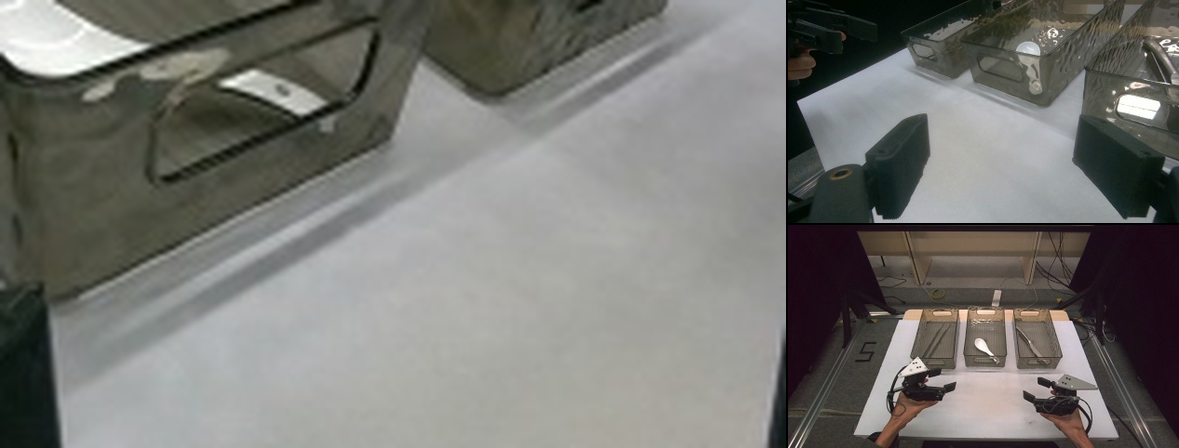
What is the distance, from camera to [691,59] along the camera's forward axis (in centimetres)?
44.4

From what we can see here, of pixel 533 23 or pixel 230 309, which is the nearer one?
pixel 230 309

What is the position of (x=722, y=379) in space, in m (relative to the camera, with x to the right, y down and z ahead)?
(0.102, 0.049, 0.299)

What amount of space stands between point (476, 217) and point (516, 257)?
0.067 ft

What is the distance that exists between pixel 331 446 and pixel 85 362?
6.8cm

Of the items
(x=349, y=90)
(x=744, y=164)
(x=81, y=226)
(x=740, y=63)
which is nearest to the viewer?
(x=81, y=226)

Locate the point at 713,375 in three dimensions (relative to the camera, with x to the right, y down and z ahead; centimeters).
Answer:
(9.9, 4.7, 29.9)

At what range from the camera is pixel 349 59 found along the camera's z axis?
30.5 cm

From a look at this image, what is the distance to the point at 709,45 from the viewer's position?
1.504 ft

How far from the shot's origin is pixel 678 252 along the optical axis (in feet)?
1.114

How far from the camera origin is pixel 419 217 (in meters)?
0.319

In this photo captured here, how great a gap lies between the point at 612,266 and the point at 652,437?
0.226ft

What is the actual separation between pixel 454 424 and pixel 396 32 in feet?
0.394

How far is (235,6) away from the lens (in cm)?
38.0

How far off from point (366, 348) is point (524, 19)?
0.149 m

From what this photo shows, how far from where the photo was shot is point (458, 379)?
0.891 ft

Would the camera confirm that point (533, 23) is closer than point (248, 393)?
No

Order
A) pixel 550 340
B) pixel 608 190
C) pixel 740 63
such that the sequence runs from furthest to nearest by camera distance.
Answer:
1. pixel 740 63
2. pixel 608 190
3. pixel 550 340

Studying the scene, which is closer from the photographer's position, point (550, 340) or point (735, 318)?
point (550, 340)

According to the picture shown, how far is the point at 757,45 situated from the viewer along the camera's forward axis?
470 millimetres

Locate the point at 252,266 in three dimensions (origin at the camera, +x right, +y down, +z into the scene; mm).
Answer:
(-42, 13, 284)

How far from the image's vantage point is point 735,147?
0.400 meters

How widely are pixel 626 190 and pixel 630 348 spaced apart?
80mm
